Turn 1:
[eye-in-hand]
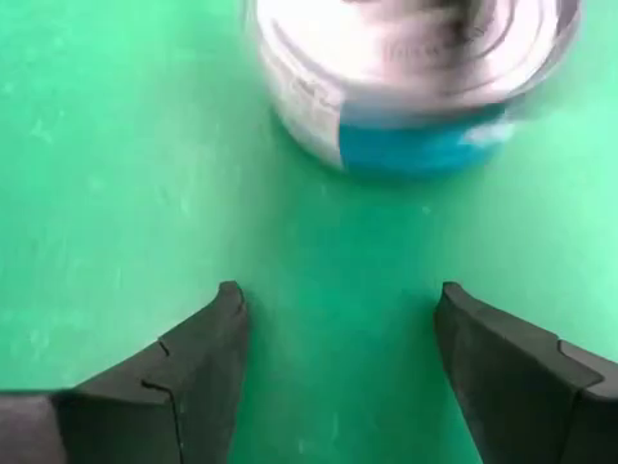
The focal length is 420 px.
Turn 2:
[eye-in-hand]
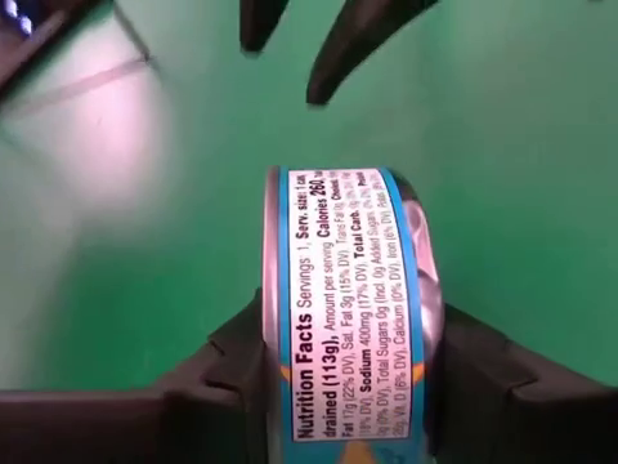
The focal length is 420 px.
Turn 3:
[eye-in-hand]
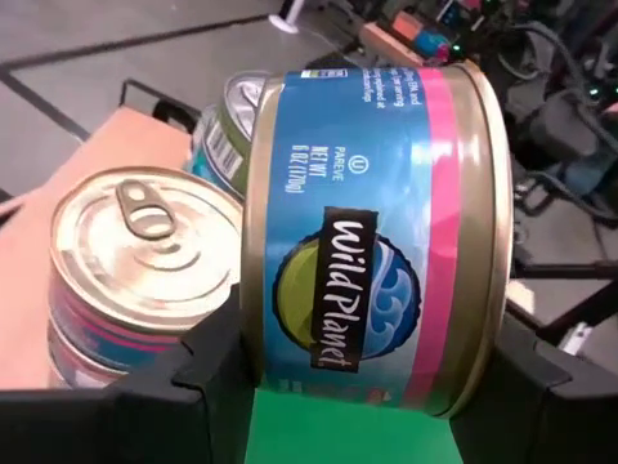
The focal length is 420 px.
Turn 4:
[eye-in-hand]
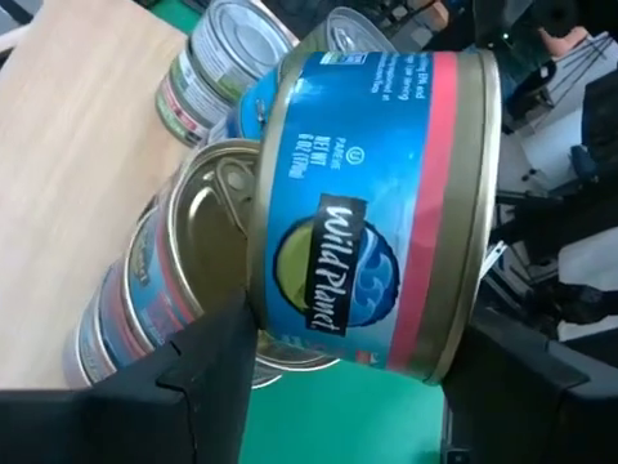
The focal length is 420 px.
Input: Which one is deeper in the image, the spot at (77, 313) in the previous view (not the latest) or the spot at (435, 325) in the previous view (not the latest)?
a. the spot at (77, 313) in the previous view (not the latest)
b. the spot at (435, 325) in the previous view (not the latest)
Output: a
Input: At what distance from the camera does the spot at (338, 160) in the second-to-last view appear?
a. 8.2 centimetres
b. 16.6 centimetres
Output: a
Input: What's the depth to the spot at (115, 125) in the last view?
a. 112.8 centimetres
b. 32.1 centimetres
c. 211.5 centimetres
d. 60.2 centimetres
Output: b
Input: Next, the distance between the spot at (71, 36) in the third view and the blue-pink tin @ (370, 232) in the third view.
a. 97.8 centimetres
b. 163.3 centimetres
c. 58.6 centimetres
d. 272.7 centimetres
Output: d
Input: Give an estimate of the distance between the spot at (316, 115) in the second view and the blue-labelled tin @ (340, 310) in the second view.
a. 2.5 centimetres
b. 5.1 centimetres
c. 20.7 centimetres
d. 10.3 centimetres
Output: c
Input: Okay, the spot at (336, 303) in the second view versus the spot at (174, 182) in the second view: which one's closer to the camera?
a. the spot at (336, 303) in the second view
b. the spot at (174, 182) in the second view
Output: a
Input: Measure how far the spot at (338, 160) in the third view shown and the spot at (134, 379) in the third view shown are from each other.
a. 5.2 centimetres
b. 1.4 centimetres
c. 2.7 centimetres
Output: a
